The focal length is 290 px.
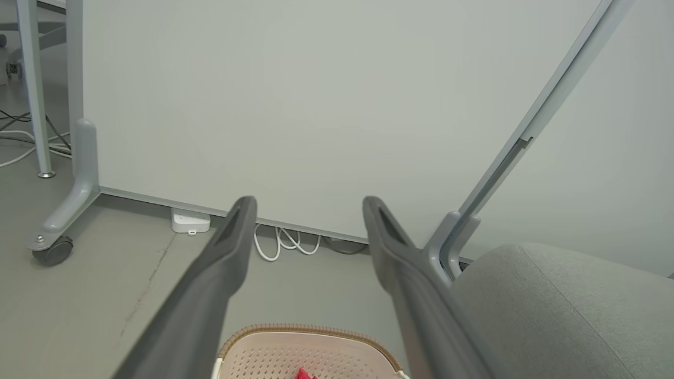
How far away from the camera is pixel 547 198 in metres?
0.89

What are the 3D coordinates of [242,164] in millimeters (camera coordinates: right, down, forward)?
(-224, -61, 671)

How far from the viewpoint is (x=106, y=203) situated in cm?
70.7

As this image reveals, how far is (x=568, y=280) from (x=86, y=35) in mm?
969

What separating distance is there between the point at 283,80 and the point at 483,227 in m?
0.74

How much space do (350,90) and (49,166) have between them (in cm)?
80.8

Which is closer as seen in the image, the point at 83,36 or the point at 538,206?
the point at 83,36

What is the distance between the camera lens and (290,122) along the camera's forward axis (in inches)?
24.99

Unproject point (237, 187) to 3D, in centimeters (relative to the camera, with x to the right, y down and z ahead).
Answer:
(-24.7, -0.6, 70.3)

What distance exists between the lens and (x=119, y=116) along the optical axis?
56.8 cm

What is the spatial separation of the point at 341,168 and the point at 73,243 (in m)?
0.62

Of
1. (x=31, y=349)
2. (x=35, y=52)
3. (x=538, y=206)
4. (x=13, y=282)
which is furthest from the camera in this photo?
(x=538, y=206)

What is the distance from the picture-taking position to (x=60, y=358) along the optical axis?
1.378 ft

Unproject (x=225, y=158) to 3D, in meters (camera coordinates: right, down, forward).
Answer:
(-0.260, -0.072, 0.657)

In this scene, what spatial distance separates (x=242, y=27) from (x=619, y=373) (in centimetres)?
79.0

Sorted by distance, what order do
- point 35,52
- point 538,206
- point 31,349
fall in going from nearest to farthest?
point 31,349 < point 35,52 < point 538,206

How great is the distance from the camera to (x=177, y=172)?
658mm

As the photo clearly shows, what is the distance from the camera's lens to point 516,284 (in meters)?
0.55

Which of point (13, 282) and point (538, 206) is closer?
point (13, 282)

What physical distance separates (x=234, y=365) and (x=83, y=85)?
596mm

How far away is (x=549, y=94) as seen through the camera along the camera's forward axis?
704mm

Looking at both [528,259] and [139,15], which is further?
[528,259]

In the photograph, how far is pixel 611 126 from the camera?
775 millimetres
